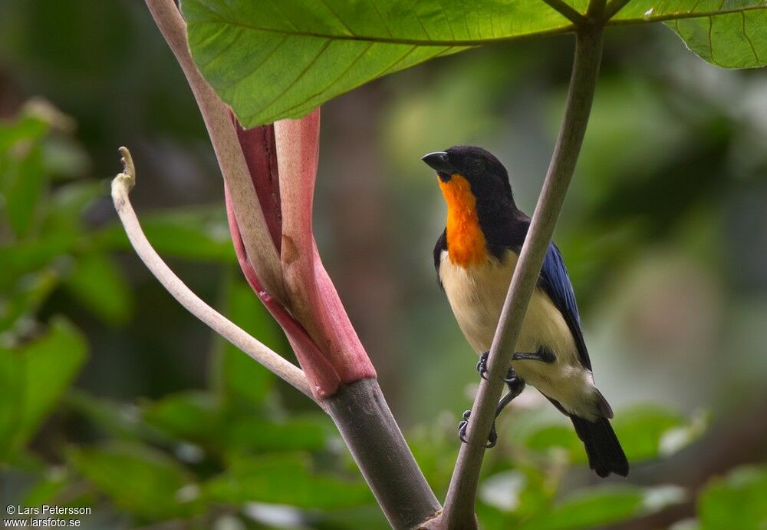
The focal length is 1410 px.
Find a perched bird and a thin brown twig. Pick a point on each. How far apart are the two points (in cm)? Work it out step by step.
Perched bird: pixel (486, 289), depth ≈ 57.0 cm
Thin brown twig: pixel (188, 295), depth ≈ 43.8 cm
Offset in the image plane ≈ 10.2 cm
Depth offset = 57.0 − 43.8 = 13.2 cm
Total distance = √(offset in the image plane² + depth offset²) = √(10.2² + 13.2²) = 16.7 cm
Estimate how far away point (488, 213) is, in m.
0.572
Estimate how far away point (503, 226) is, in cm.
57.0
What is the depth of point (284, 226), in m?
0.411
